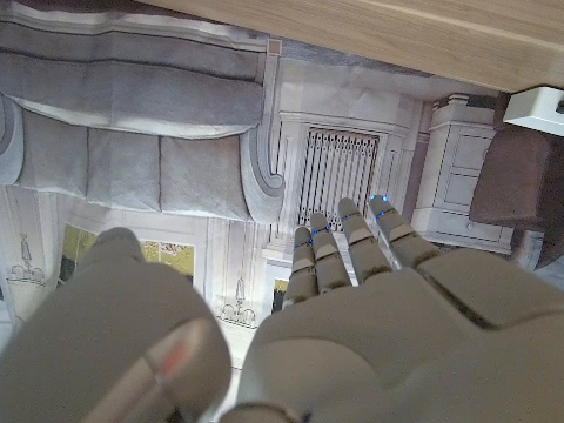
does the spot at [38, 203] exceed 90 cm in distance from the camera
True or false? False.
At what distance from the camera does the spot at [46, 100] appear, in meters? 0.610 m.
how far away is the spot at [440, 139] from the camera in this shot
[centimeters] 51.5 cm.
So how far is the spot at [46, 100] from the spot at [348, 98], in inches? 25.8 in.
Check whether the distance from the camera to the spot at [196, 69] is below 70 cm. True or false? True.
